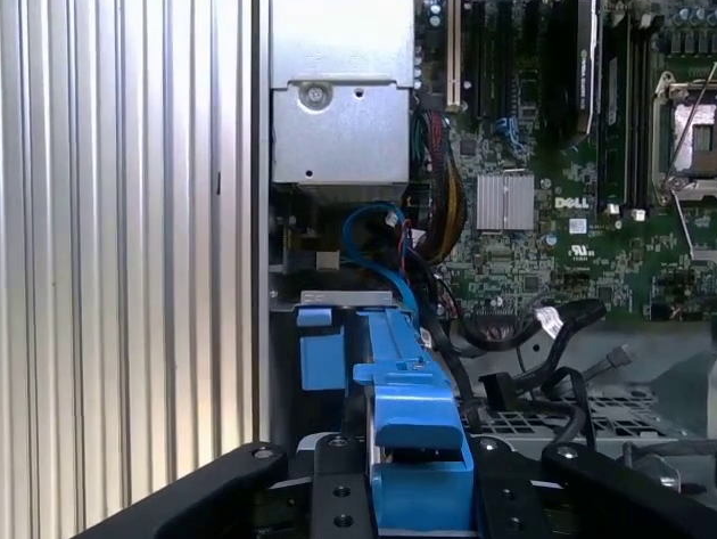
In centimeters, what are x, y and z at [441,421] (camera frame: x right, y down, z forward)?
(1.9, 3.4, 10.1)

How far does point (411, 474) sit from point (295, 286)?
0.520 ft

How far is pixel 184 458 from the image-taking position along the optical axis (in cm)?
38.1

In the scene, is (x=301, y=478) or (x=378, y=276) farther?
(x=378, y=276)

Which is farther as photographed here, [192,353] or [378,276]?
[192,353]

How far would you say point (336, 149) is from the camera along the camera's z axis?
0.206 m

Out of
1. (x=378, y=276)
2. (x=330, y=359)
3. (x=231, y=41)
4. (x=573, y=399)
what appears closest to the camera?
(x=330, y=359)

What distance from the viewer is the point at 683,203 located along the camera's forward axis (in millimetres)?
345

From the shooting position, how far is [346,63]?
204mm

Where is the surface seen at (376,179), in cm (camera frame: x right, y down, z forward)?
(0.8, -4.1, 20.7)

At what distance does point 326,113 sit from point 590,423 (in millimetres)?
238

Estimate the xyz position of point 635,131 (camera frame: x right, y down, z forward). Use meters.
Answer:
(0.206, -0.102, 0.331)

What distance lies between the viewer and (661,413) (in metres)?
0.311

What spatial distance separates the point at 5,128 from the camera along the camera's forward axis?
1.235 feet

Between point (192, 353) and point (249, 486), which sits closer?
point (249, 486)

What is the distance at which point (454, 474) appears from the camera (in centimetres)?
9.7

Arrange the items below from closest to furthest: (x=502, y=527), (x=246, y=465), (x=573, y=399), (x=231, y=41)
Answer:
(x=502, y=527), (x=246, y=465), (x=573, y=399), (x=231, y=41)

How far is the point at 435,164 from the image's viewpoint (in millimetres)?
272

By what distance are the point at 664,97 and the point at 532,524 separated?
14.83 inches

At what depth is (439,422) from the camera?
10.0 centimetres

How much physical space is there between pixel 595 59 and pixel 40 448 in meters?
0.517

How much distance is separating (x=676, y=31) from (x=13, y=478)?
650 millimetres

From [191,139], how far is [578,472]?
0.368 meters
